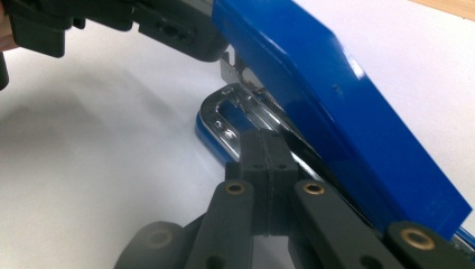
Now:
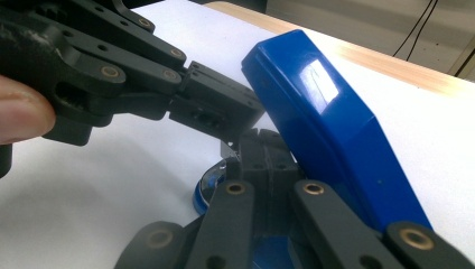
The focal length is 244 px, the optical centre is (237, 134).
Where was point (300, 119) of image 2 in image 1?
moved
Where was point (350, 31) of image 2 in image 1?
out of view
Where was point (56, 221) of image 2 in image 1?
[55, 143]
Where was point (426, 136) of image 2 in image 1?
[463, 71]
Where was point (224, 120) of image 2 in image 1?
moved
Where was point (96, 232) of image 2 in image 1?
[93, 155]
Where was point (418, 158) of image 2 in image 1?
[449, 94]
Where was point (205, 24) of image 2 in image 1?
out of view
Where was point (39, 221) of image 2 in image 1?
[40, 142]
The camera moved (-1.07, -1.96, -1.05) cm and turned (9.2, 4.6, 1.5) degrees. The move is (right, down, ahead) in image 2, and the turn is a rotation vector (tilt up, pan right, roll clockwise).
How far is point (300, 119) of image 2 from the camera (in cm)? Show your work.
Match in image 1: it moved, so can't triangulate
Depth by eye ≈ 6.8 cm
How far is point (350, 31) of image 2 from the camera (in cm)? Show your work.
Match in image 1: out of view, so can't triangulate
Depth by eye ≈ 121.1 cm
